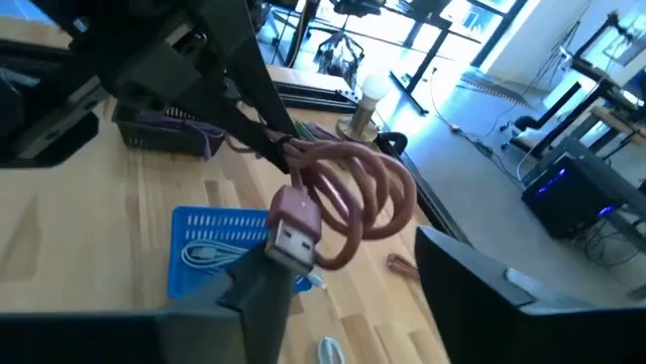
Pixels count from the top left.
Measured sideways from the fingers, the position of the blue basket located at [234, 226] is 0.14 metres left.
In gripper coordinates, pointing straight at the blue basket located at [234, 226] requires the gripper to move down.
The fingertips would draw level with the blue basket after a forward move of 0.29 metres.
